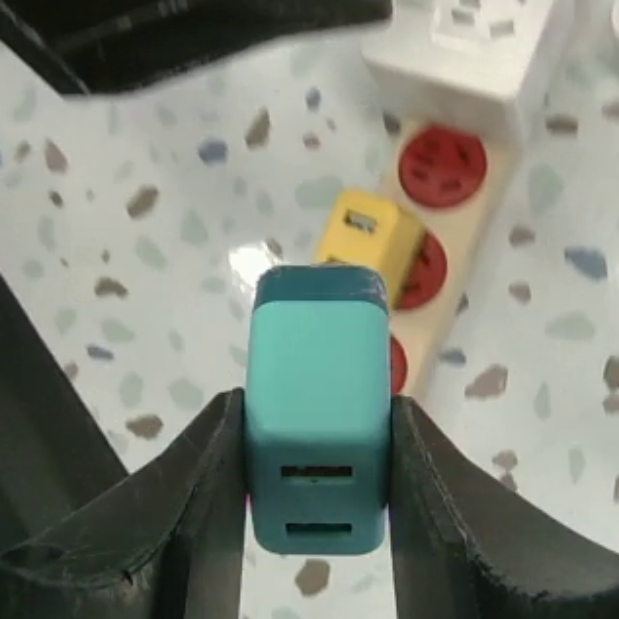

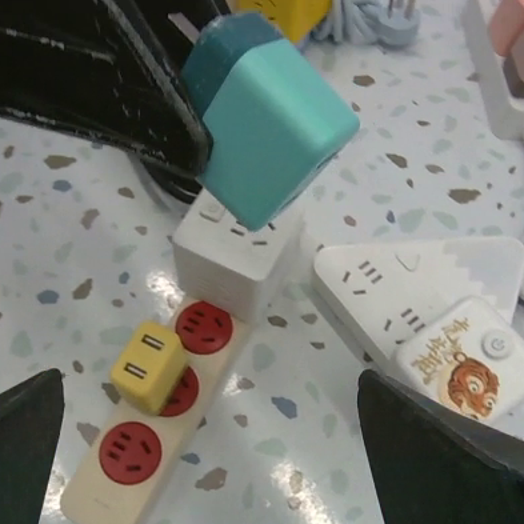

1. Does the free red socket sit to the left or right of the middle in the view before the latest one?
Right
